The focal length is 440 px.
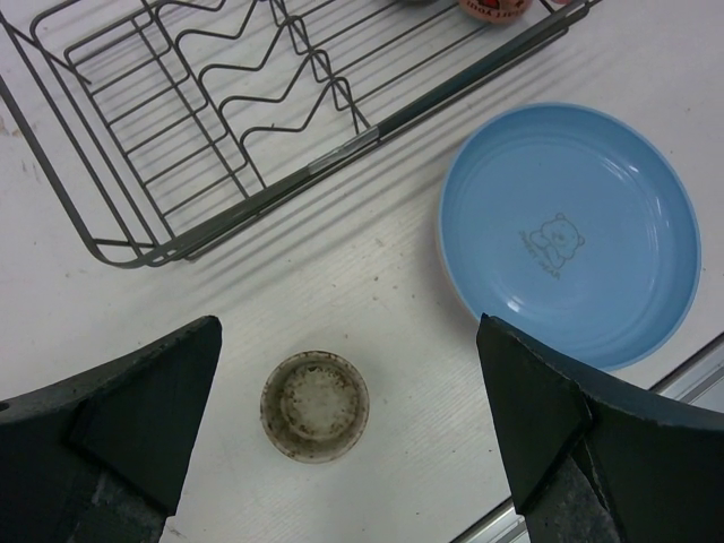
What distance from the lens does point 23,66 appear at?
14.66 inches

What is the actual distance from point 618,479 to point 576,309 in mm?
276

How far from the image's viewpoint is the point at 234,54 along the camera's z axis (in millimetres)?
376

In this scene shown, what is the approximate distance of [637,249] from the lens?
1.097 ft

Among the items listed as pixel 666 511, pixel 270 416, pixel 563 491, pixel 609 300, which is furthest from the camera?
pixel 609 300

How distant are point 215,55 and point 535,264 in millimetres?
316

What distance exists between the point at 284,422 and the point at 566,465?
0.832ft

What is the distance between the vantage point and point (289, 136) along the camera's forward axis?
1.198 feet

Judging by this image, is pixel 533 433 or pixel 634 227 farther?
pixel 634 227

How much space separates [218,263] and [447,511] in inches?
9.97

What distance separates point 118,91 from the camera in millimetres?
367

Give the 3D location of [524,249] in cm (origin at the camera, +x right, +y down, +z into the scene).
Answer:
(11.6, -1.9, 33.0)

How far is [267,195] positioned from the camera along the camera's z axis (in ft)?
0.825

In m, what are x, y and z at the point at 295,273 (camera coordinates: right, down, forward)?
(-0.057, -0.001, 0.345)

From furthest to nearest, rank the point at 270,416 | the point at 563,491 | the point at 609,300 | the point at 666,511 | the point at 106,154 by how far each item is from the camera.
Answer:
the point at 106,154 > the point at 609,300 > the point at 270,416 > the point at 563,491 > the point at 666,511

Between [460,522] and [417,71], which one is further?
[417,71]

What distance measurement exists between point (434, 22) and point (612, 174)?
202 mm

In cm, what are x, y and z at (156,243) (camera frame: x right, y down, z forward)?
(-16.6, -2.4, 34.4)

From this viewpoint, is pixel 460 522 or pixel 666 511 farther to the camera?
pixel 460 522

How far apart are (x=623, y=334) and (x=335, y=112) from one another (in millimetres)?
284

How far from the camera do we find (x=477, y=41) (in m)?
0.384

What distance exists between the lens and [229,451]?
1.054 feet

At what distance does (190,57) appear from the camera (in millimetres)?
374
